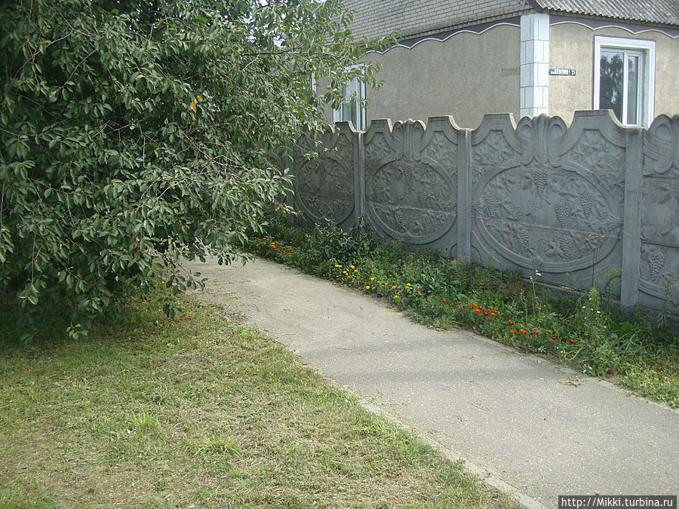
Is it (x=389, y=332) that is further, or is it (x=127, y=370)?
(x=389, y=332)

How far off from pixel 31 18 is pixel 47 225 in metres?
1.59

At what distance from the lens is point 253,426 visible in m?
4.33

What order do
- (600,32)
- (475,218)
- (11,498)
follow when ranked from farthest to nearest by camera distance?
(600,32)
(475,218)
(11,498)

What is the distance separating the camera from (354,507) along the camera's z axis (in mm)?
3395

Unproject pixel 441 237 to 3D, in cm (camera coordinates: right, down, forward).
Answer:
(131, -21, 827)

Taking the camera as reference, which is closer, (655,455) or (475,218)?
(655,455)

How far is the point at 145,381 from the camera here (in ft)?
16.9

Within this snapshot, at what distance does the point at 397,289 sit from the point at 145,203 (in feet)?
11.4

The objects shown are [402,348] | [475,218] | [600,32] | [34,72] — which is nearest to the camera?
[34,72]

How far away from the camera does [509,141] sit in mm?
7211

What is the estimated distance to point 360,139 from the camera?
9609 mm

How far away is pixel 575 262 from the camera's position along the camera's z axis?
6.58 m

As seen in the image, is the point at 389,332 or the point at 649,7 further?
the point at 649,7

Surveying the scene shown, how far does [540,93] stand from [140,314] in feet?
25.9

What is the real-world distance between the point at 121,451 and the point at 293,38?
4388 millimetres

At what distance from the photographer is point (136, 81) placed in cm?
514

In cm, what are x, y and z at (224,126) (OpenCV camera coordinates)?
(-110, -122, 615)

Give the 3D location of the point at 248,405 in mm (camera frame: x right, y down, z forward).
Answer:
(-659, 1093, 4680)

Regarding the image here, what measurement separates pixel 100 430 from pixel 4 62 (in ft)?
9.92

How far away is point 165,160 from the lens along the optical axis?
17.9 feet

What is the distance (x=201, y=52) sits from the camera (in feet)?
17.6

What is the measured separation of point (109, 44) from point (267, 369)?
2.82 meters
